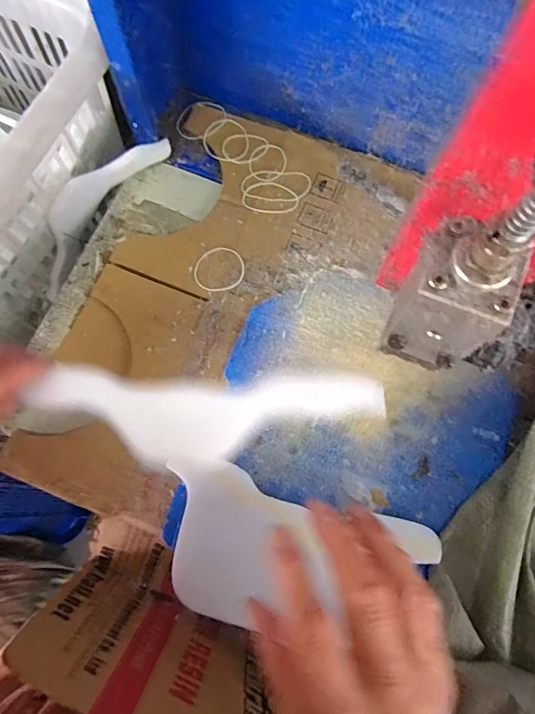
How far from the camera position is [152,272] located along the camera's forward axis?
505 millimetres

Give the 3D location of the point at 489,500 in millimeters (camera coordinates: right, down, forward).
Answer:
(211, 136, 427)

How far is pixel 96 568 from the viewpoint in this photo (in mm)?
469

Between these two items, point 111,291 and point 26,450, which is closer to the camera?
point 26,450

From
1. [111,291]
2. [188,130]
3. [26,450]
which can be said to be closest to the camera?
[26,450]

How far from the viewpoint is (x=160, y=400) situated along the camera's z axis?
31.1cm

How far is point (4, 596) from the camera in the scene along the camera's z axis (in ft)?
2.529

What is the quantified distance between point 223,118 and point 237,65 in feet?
0.212

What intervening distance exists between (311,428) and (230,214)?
267 millimetres

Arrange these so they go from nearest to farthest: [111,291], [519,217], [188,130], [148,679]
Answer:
[519,217] < [148,679] < [111,291] < [188,130]

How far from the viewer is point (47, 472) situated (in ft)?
1.445

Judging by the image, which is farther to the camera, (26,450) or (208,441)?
(26,450)

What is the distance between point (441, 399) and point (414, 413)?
1.27 inches

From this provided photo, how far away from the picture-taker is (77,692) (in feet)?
1.118

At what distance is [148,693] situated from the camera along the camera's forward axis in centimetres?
36.6

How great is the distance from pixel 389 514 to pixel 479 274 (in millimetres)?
340

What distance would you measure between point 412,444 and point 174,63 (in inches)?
20.21

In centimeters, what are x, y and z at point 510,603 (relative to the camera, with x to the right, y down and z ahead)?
(20.5, 20.8, 38.0)

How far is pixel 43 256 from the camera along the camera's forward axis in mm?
565

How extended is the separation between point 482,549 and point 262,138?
51.5 centimetres

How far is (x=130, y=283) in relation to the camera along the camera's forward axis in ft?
1.640

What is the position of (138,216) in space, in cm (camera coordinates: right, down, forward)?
(-15.4, -16.8, 53.7)

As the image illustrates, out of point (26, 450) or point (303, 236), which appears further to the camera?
point (303, 236)
